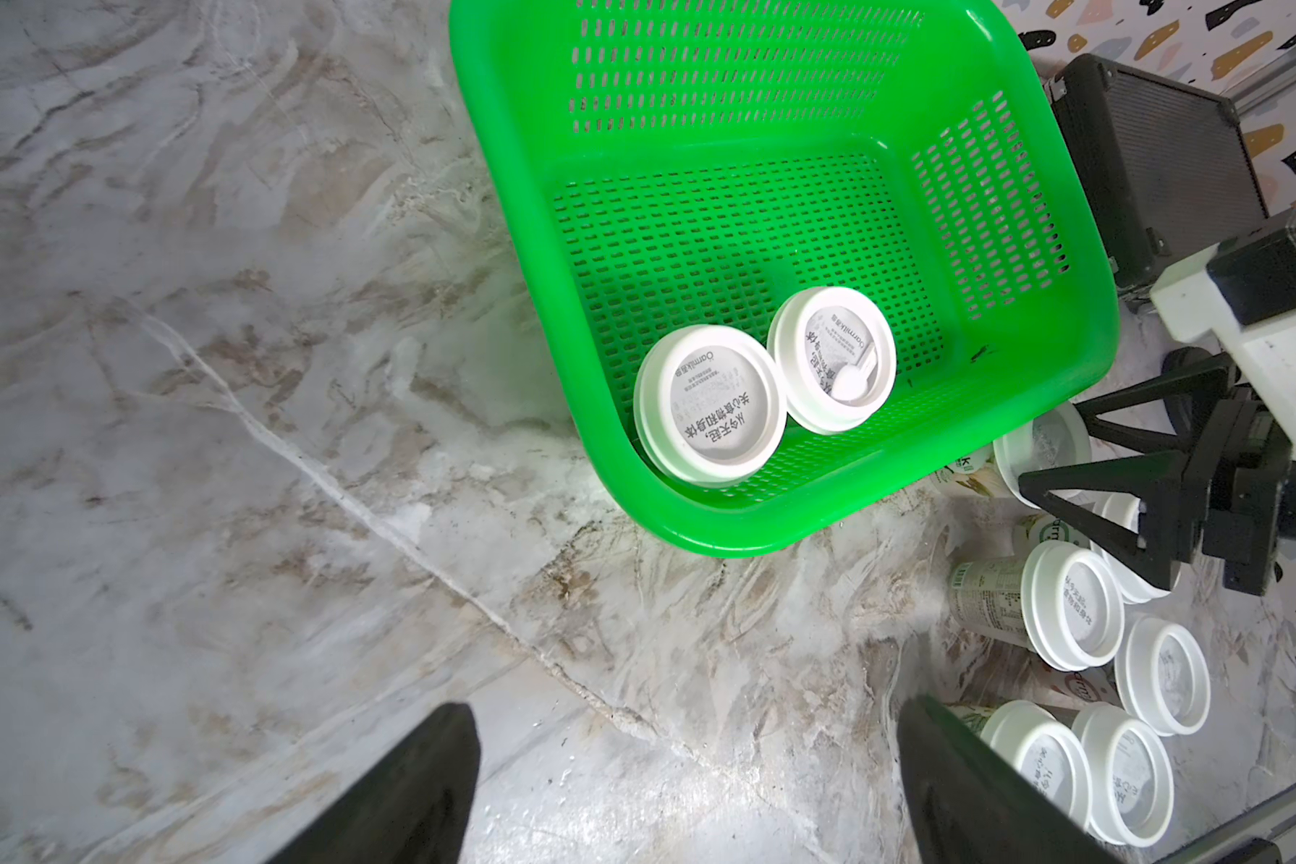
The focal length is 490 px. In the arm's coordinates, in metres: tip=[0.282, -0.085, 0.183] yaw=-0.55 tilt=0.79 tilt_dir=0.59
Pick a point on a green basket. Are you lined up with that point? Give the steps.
Green basket: at (730, 150)
Spot straight below the gripper: (555, 631)
Offset right in the picture ≈ 0.096 m
Offset up in the picture ≈ 0.292 m
Picture right, in the arm's axes = (cos(yaw), sin(yaw)) = (cos(-0.55), sin(-0.55)) = (0.853, -0.523)
Picture up, in the arm's axes = (-sin(yaw), cos(yaw)) = (0.523, 0.853)
Move = offset right · picture right + offset up · picture up = 0.096 · (0.853, -0.523) + 0.292 · (0.523, 0.853) = (0.235, 0.199) m
New position = tip + move = (0.282, -0.085) + (0.235, 0.199) = (0.517, 0.114) m
Length of the move = √(0.235² + 0.199²) = 0.308 m
Lined up (within 0.02 m)? 0.308 ≥ 0.02, so no
